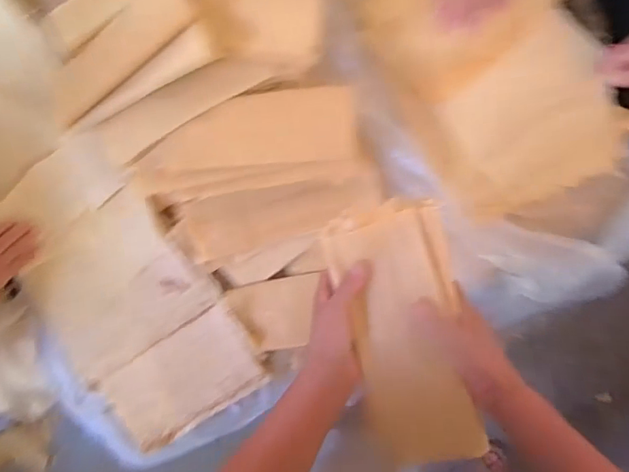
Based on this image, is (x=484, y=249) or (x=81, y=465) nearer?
(x=484, y=249)

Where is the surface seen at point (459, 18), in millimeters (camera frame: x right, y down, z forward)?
(235, -355, 762)

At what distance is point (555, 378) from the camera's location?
122.2 cm

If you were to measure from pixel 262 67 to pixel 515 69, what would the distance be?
0.426 meters

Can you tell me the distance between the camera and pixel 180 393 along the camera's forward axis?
78.3cm

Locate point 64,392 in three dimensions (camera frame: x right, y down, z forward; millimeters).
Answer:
(-450, 280, 815)

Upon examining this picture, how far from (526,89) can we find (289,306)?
0.529 m

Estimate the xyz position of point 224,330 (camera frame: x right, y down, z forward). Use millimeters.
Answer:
(-150, 155, 757)

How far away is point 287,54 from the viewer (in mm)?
638

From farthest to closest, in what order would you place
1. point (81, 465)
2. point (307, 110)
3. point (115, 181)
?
point (81, 465)
point (115, 181)
point (307, 110)

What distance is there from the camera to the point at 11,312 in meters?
0.826

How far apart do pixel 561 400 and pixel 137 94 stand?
1222 mm

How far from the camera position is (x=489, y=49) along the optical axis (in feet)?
2.535

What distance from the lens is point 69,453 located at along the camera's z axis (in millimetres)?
1337

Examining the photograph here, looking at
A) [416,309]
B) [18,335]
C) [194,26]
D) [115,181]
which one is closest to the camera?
[416,309]

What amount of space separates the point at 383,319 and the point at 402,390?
88 mm

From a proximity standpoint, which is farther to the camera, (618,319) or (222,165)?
(618,319)

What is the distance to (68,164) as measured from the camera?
2.434 feet

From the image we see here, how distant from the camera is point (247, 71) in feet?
2.097

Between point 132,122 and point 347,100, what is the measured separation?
0.309 meters

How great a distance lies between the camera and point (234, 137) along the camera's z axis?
26.41 inches

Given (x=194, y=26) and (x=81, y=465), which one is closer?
(x=194, y=26)

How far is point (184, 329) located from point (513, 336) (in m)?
0.859
